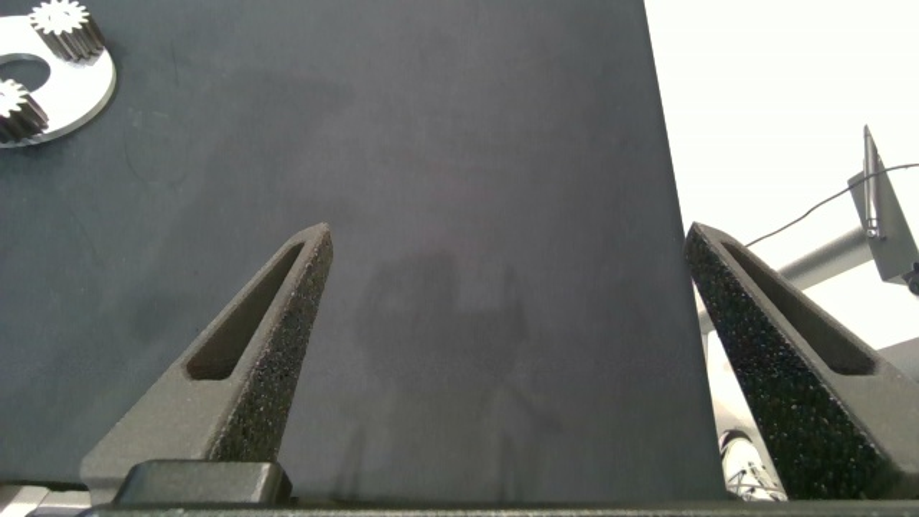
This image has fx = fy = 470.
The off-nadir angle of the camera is 26°.
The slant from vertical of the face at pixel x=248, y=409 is 9°.
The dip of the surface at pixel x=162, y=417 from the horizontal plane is 33°.
